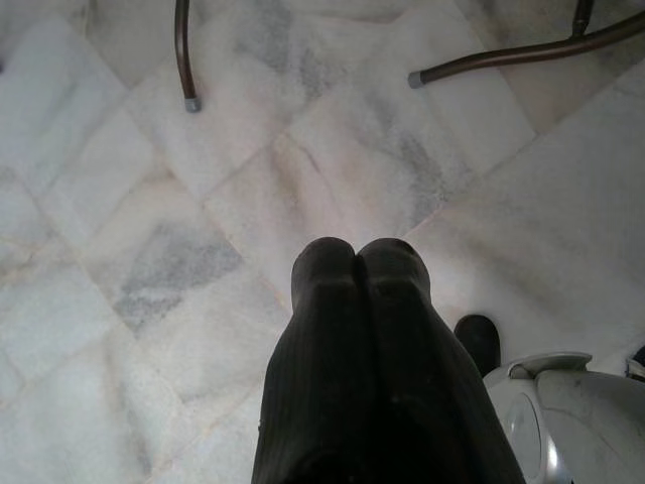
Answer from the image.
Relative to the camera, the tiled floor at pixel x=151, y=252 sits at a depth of 67.2cm.
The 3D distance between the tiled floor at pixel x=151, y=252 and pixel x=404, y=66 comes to 49.7cm.
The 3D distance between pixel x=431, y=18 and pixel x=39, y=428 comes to 91.2cm.
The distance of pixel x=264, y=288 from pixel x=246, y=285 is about 3.0cm.
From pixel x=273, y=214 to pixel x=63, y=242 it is 37.3cm.
